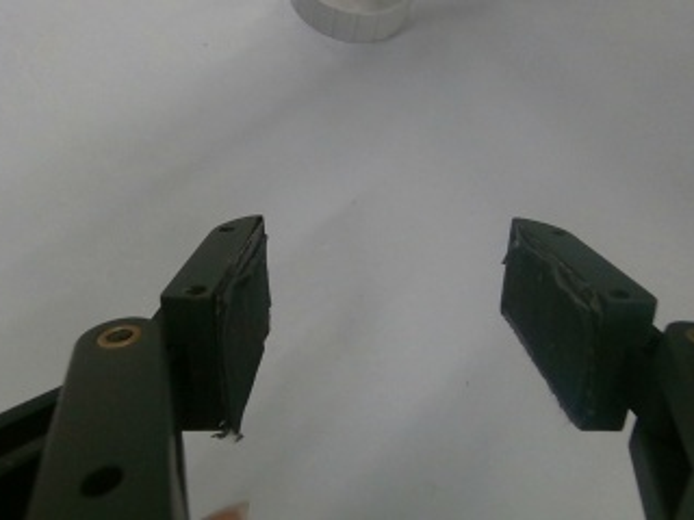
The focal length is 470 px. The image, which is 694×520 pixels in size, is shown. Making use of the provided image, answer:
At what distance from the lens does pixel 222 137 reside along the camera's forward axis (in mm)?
187

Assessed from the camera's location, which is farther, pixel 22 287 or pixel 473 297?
pixel 473 297

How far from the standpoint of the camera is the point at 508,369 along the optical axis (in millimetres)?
170

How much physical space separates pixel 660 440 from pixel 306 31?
0.683 feet

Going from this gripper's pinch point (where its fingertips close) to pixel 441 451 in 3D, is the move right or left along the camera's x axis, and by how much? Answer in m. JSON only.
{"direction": "right", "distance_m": 0.024}

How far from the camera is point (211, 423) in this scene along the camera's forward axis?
0.08 metres

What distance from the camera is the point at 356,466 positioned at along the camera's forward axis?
14.9cm

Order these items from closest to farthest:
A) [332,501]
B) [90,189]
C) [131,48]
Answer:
[332,501]
[90,189]
[131,48]

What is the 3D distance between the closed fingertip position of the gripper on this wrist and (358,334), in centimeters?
6.6

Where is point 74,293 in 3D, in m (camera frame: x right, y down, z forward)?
(-0.089, 0.011, 0.155)

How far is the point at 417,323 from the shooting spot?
6.72 inches

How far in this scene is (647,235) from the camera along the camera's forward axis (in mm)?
206

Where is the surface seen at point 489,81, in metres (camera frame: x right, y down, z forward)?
(0.068, -0.086, 0.224)

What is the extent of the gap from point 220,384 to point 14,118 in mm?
157

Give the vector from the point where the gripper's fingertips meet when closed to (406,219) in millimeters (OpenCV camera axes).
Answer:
(16, -11, 79)

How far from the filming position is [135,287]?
15.9cm

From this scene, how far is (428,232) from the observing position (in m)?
0.19

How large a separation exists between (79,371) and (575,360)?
80mm

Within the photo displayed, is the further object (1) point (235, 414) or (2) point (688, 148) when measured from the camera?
(2) point (688, 148)

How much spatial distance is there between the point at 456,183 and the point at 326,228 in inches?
2.39

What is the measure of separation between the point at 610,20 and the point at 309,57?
0.582ft

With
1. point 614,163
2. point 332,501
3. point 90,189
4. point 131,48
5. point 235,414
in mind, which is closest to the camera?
point 235,414

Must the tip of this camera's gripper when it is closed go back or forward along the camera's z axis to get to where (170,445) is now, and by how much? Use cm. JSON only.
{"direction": "back", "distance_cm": 5.0}

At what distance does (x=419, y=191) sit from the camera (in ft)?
0.63

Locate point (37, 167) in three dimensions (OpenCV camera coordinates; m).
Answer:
(-0.110, -0.033, 0.169)

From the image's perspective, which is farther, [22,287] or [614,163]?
[614,163]

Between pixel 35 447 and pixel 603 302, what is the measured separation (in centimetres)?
8.9
